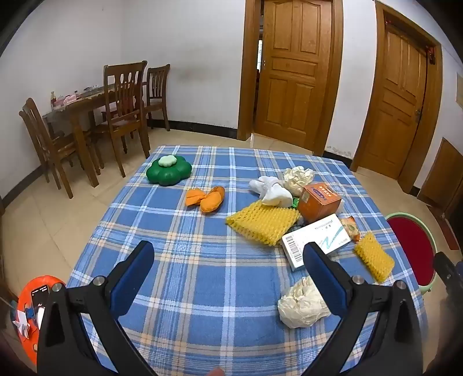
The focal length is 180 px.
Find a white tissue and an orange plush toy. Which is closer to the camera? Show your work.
White tissue: at (303, 306), depth ≈ 13.4 cm
Orange plush toy: at (209, 201), depth ≈ 27.5 cm
Compare the depths: 13.4 < 27.5
Closer: white tissue
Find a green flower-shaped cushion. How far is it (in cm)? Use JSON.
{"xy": [159, 175], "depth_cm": 32.8}
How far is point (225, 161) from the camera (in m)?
0.424
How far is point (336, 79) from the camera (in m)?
1.197
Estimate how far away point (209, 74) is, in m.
1.670
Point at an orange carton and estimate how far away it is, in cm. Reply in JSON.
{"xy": [319, 201], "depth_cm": 21.9}
